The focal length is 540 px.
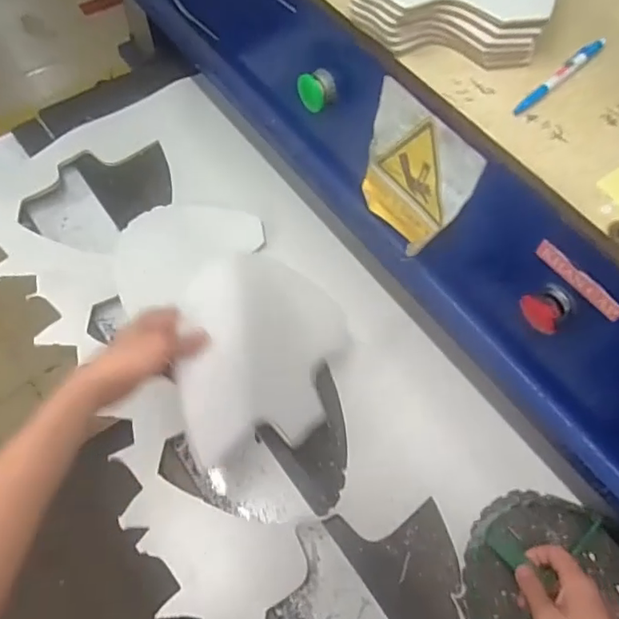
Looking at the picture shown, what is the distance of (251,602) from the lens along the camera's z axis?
0.550m

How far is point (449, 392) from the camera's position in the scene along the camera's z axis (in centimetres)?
67.4

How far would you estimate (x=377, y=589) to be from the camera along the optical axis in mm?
581

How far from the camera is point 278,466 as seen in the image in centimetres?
64.7

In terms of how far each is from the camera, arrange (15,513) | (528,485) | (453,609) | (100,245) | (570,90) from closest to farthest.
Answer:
(15,513) < (570,90) < (453,609) < (528,485) < (100,245)

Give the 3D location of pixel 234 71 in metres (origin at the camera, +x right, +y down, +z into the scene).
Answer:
(-0.101, -0.322, 0.726)

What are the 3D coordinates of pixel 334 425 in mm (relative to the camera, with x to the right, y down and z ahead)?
(30, 139, 646)

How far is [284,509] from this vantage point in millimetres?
623

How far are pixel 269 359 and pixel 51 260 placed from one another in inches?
14.38

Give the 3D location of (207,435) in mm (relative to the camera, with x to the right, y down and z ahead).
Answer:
(-101, 125, 530)

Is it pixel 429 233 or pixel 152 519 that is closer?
pixel 429 233

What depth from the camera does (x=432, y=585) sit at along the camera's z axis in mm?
570

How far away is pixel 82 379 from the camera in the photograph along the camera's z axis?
449 mm

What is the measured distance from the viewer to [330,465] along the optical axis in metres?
0.630

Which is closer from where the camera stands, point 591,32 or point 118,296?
point 591,32

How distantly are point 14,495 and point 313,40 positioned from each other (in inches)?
20.22

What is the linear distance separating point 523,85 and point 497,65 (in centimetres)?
3.2

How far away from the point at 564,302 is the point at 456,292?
0.479ft

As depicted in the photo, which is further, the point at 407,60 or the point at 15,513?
the point at 407,60

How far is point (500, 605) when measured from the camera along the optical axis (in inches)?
22.25

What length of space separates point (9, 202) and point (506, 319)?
68.8 cm

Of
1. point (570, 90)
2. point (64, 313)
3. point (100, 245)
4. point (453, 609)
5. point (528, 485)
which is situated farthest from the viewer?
point (100, 245)

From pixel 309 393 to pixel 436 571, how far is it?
23.4cm
